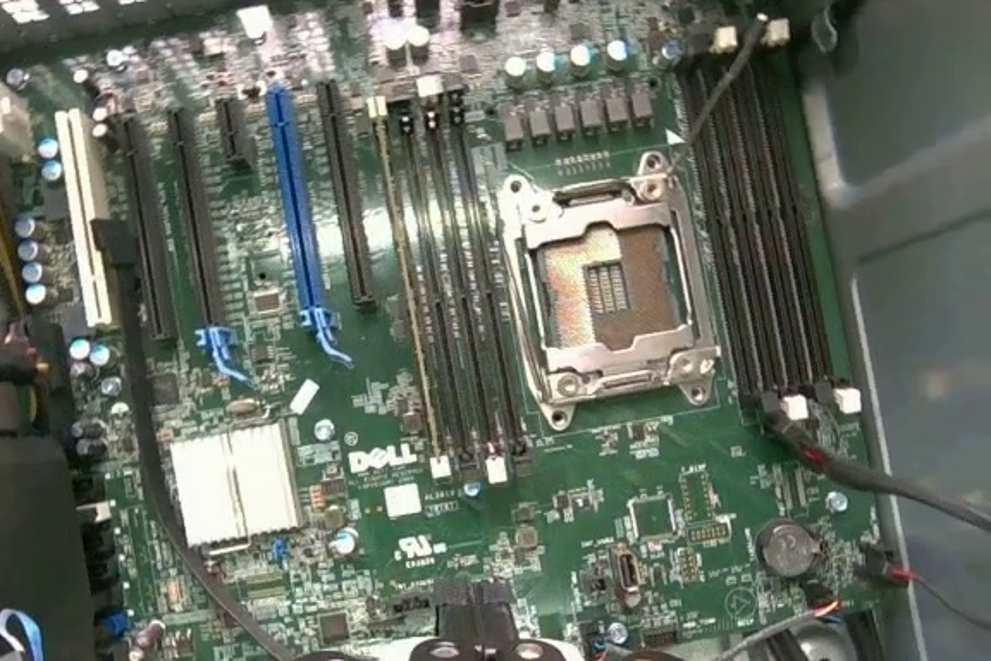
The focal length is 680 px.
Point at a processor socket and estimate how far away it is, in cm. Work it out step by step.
Location: (603, 260)
Edges: (588, 184), (626, 391)
Apparent size = sqrt((626 - 588)^2 + (391 - 184)^2) = 210 px
Physical size ≈ 8.3 cm
Distance = focal length * physical size / apparent size = 680 * 8.3 / 210 = 26.9 cm
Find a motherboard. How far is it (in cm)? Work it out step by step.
Location: (480, 319)
Edges: (74, 386), (827, 261)
Apparent size = sqrt((827 - 74)^2 + (386 - 261)^2) = 763 px
Physical size ≈ 30.9 cm
Distance = focal length * physical size / apparent size = 680 * 30.9 / 763 = 27.5 cm
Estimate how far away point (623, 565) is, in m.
0.256
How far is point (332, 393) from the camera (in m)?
0.273
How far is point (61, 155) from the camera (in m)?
0.270
